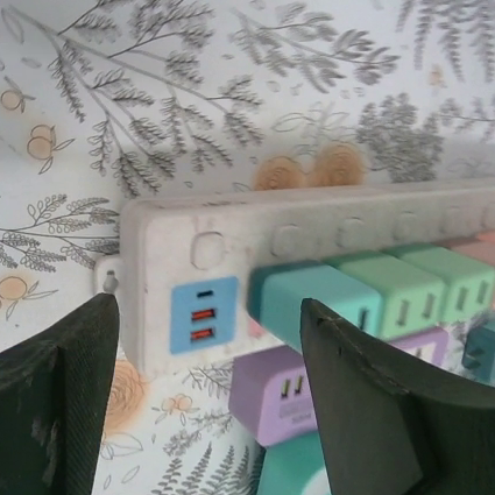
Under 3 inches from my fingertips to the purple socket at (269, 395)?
No.
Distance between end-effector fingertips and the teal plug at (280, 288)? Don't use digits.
Two inches.
